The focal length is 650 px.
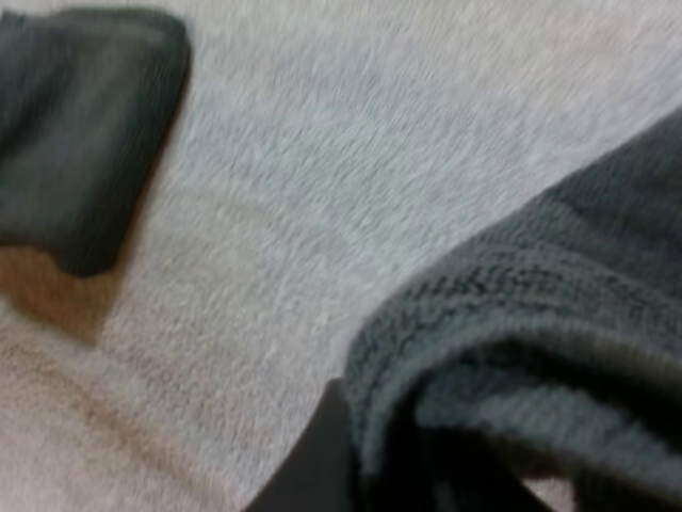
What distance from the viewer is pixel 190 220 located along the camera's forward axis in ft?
1.138

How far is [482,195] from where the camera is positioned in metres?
0.275

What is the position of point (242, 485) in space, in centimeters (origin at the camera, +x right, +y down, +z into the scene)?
(-5.0, 10.2, 30.3)

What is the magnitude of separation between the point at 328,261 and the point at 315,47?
4.40 inches

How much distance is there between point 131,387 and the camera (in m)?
0.345

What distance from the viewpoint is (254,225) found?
0.327m

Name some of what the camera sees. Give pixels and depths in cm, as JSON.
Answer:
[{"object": "folded towel", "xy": [74, 129], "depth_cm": 33.7}]

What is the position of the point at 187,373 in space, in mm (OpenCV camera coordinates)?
(-82, 55, 329)

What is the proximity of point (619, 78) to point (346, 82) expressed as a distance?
0.406 feet

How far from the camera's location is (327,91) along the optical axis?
32.2cm

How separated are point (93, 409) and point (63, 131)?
14.8 cm

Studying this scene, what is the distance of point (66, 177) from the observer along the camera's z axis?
32.7cm

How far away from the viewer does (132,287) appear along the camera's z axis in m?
0.356

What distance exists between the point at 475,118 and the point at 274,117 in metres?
0.107

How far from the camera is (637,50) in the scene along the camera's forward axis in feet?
0.842
